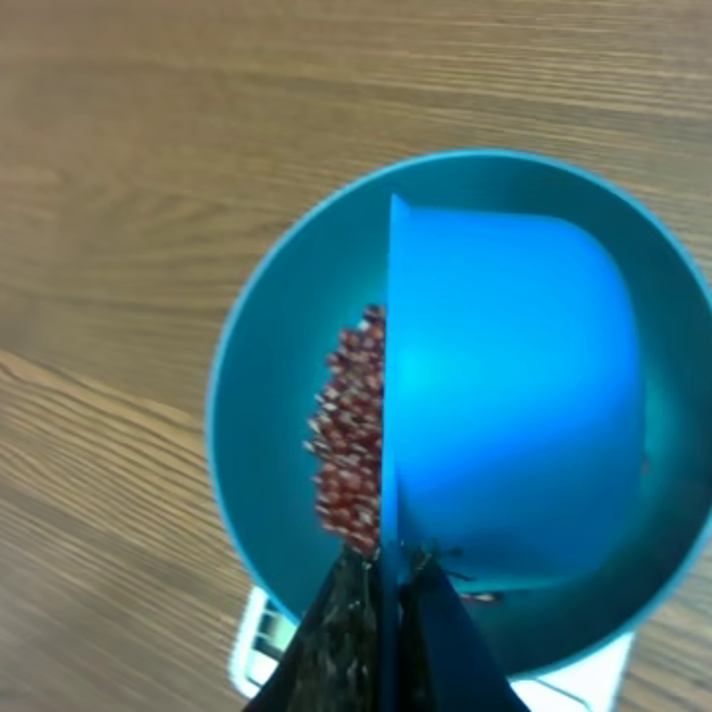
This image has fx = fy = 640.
> How wide is the small blue scoop, so I know how far to open the claw?
45 mm
> Along whichever side is longest, how long is the small blue scoop?
71 mm
> What's the range from the camera to the small blue scoop?
104 mm
> Tell me how far into the scene the bowl seen at (319,277) sits, measured from the camera.
248 mm
